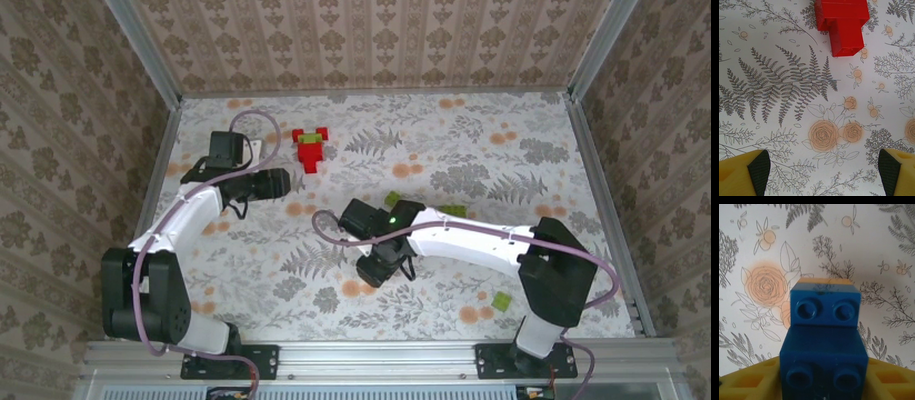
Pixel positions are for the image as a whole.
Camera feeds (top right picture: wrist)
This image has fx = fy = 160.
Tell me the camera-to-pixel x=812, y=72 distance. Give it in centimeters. 21.1
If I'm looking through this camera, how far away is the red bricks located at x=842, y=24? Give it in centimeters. 19.4
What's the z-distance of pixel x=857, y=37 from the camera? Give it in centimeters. 19.7
